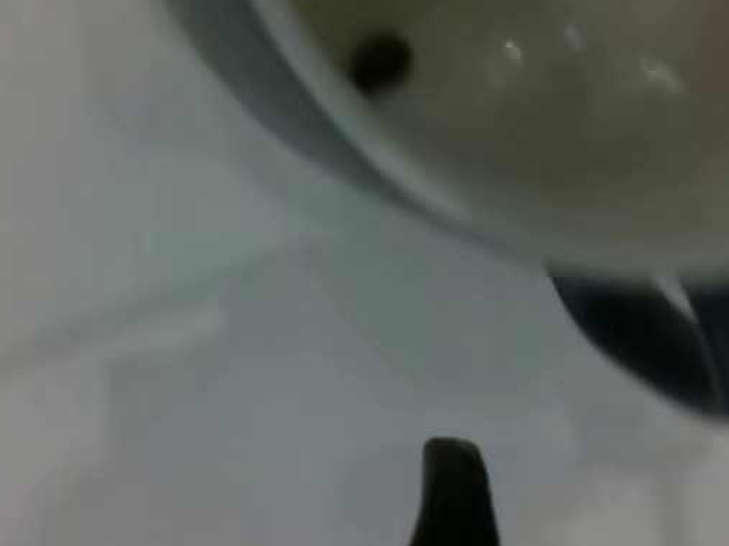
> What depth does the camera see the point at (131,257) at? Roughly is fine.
The camera is 0.17m from the point at (131,257).
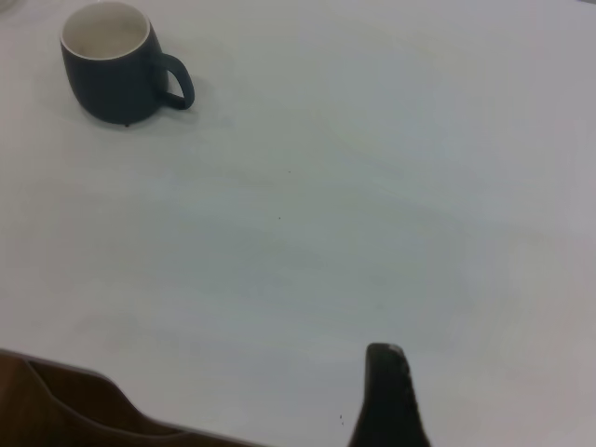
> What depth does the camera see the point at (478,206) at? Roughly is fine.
The camera is 0.54m from the point at (478,206).
